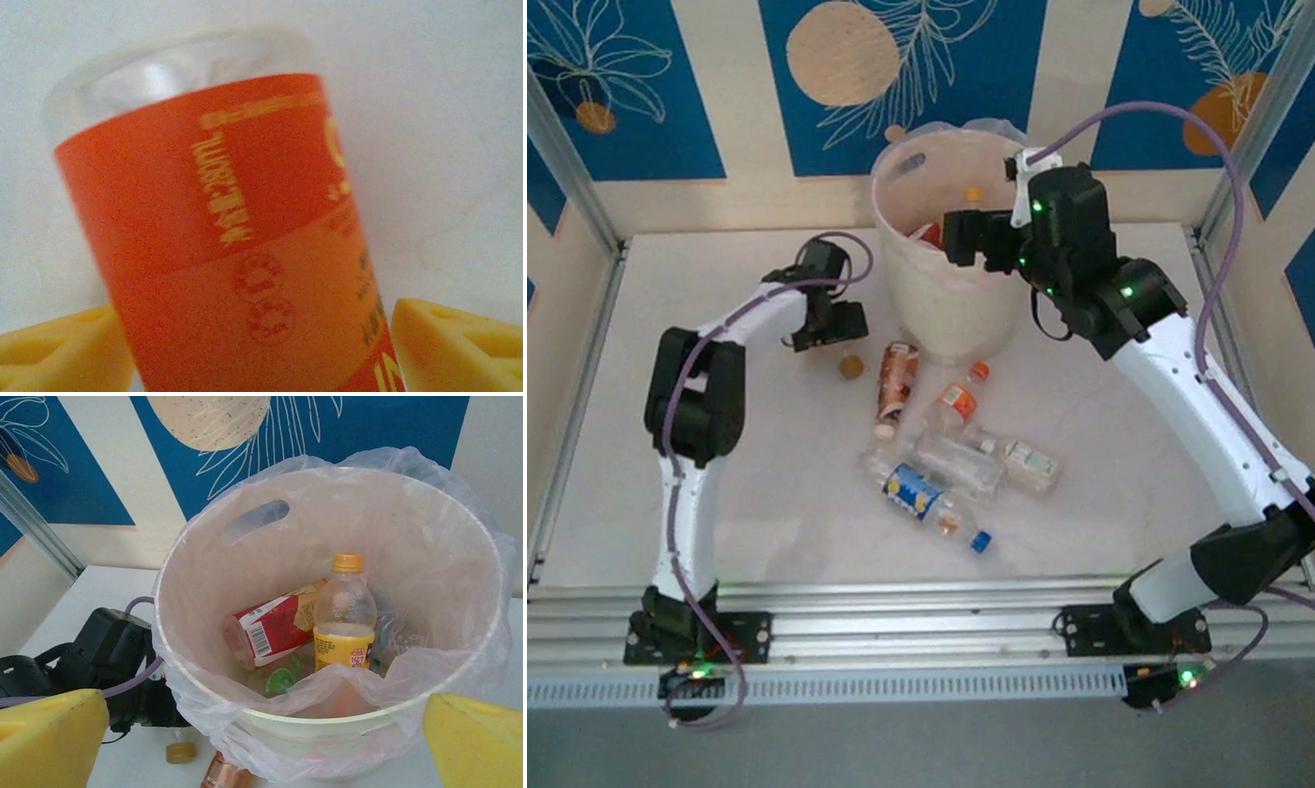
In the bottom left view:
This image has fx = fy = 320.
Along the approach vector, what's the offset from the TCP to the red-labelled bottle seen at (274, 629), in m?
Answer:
Approximately 0.219m.
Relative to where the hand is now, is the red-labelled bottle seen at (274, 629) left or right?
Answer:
Right, no doubt.
